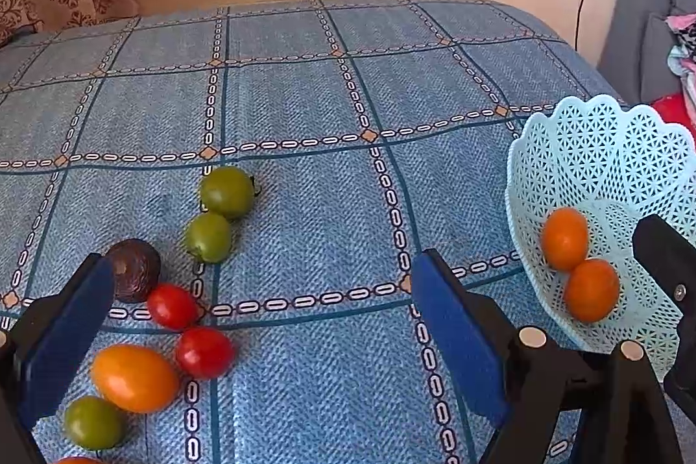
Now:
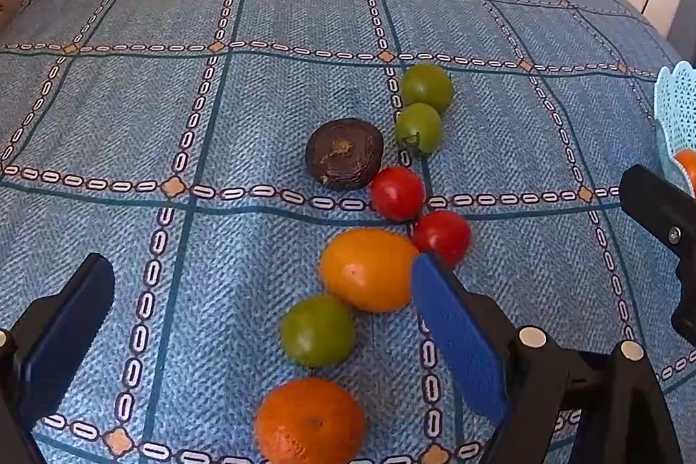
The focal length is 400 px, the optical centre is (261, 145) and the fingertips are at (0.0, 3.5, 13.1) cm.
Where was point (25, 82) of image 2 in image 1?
out of view
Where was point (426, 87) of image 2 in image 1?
[223, 193]
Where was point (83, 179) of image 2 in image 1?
out of view
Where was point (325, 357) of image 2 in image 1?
[97, 442]
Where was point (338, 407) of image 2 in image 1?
out of view
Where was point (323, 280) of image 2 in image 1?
[97, 385]
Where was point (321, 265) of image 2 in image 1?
[95, 372]
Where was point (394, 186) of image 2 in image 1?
[164, 302]
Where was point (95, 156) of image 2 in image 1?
out of view
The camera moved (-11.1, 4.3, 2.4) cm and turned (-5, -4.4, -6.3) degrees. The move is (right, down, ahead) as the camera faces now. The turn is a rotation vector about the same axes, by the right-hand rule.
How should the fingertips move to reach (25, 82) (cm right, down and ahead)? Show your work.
In image 1: out of view, so can't triangulate
Depth by eye ≈ 27.9 cm
Right of the camera ≈ -19.0 cm
Down from the camera ≈ -5.1 cm
Offset = (right, down, depth) - fingertips = (-19.0, -5.1, 27.9) - (0.0, 3.5, 13.1) = (-19.0, -8.6, 14.8) cm
Between the fingers? no
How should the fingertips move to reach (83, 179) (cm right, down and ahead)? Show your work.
In image 1: out of view, so can't triangulate
Depth by eye ≈ 21.6 cm
Right of the camera ≈ -10.4 cm
Down from the camera ≈ 2.0 cm
Offset = (right, down, depth) - fingertips = (-10.4, 2.0, 21.6) - (0.0, 3.5, 13.1) = (-10.4, -1.5, 8.5) cm
Between the fingers? no
